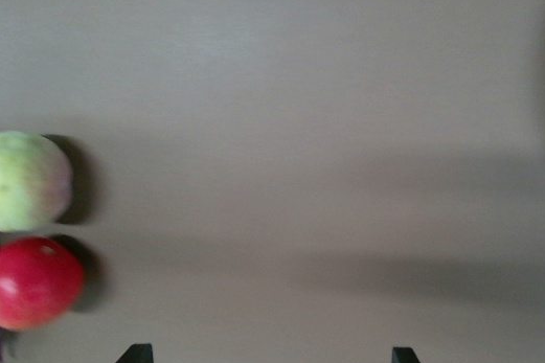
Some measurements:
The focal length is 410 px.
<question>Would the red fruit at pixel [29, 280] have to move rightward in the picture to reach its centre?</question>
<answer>yes</answer>
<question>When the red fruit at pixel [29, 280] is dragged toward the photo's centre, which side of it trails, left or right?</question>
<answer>left</answer>
